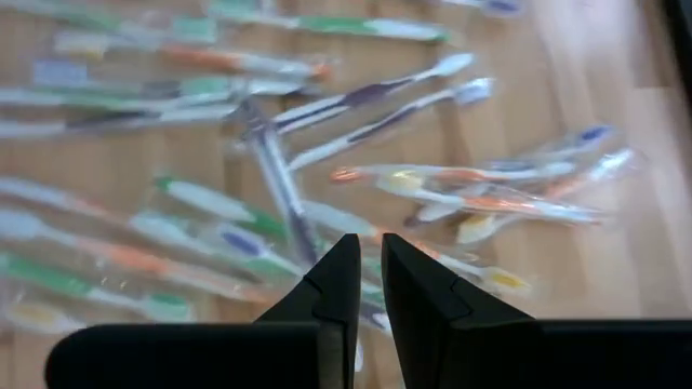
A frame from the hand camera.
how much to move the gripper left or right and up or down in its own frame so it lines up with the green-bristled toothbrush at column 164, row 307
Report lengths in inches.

It's 4.9 in left and 3.6 in down.

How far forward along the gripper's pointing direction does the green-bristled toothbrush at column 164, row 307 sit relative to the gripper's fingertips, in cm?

Looks like 8.7 cm.

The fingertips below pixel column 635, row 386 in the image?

No.

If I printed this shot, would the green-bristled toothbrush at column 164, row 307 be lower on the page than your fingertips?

Yes.

